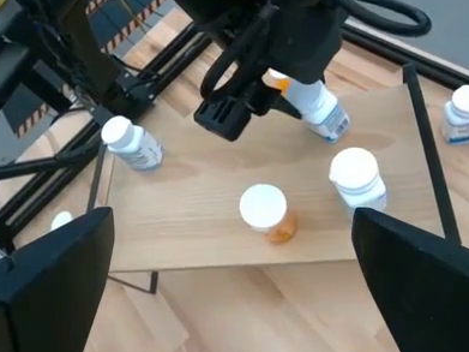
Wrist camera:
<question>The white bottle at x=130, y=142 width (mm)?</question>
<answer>approximately 45 mm</answer>
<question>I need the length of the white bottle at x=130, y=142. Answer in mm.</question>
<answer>approximately 93 mm</answer>
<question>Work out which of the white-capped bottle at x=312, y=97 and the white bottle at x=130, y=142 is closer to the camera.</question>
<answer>the white-capped bottle</answer>
